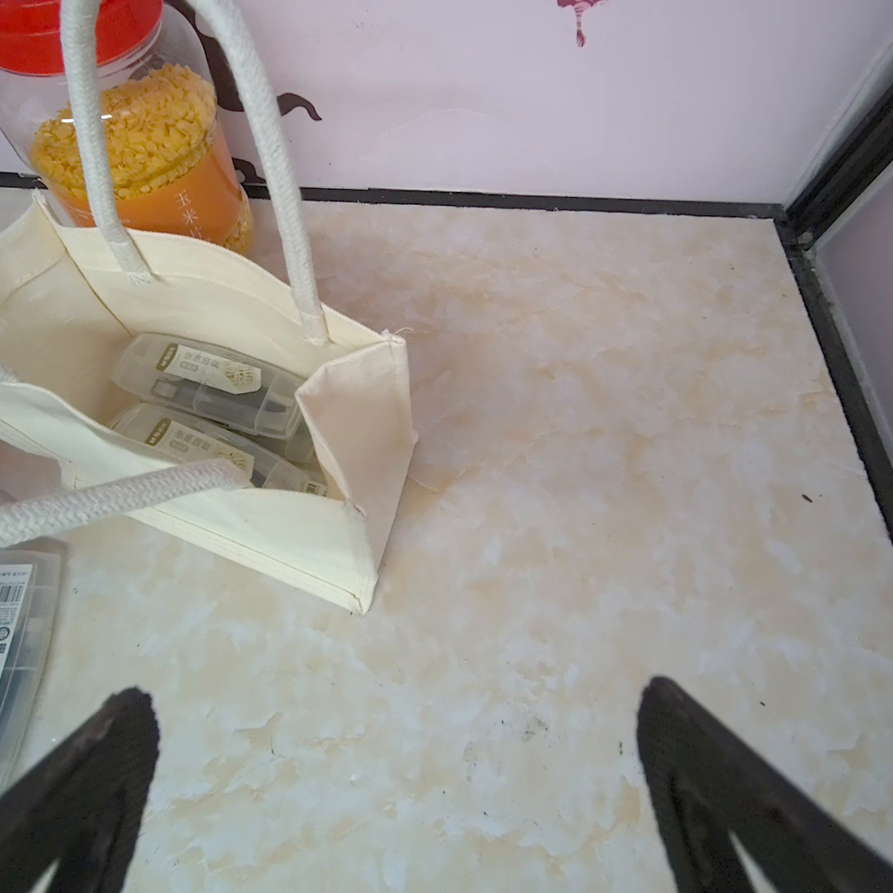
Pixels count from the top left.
Locate the red-lidded jar at (173, 175) first; is the canvas bag at (39, 308) on its left or right side in the image?
Answer:
left
For the handle at (89, 132) to reach the red-lidded jar at (173, 175), which depth direction relative to the camera is needed: farther or closer?
Answer:
farther
if the gripper shifts left, is it moving toward the handle at (89, 132)? Write 1 for yes and 0 for no.
Answer:
1
Please state whether the canvas bag at (39, 308) is down or up from the handle at (89, 132) in the image frame.
Answer:
down
In the camera frame, which vertical direction should the end effector take to move away from the red-lidded jar at (173, 175): up or down?
Answer:
down
